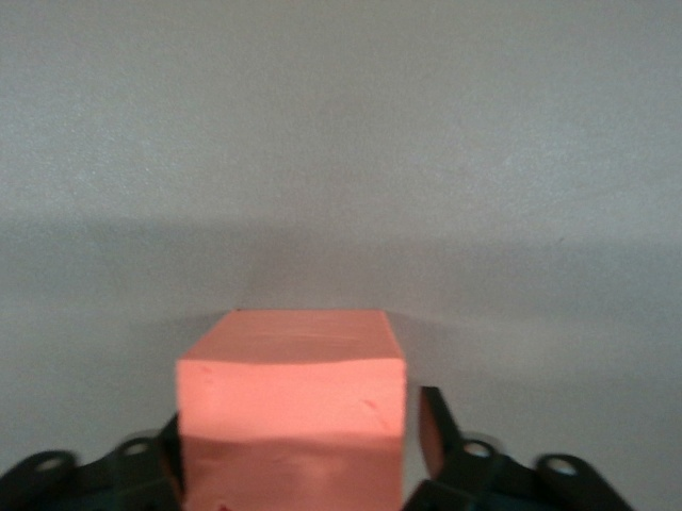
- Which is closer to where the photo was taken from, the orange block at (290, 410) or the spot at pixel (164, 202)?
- Should be the orange block at (290, 410).
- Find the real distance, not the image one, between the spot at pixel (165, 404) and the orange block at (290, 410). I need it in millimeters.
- About 85 mm apart.
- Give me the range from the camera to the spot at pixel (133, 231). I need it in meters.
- Looks like 0.16 m.
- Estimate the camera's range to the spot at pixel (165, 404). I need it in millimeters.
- Around 167 mm.
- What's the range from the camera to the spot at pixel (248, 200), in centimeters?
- 16 cm, roughly.
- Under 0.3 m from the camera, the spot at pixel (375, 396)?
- yep
